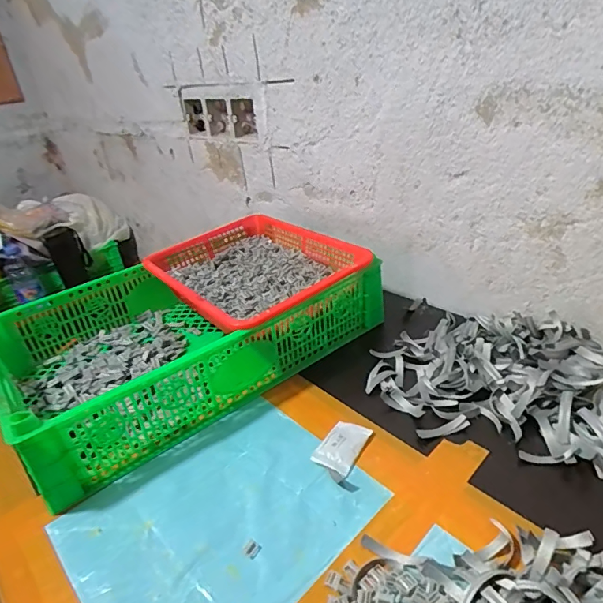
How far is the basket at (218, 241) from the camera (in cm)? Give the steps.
Edges: (142, 262), (372, 254)
Physical size ≈ 34.5 cm
Size in the image = √((372 - 142)² + (262 - 254)²) = 230 px
Focal length ≈ 450 px
Distance from the camera = focal length × physical size / size in the image = 450 × 34.5 / 230 = 67.5 cm
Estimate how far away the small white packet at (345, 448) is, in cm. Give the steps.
Edges: (370, 429), (335, 482)
Physical size ≈ 6.5 cm
Size in the image = √((370 - 335)² + (482 - 429)²) = 64 px
Distance from the camera = focal length × physical size / size in the image = 450 × 6.5 / 64 = 45.7 cm
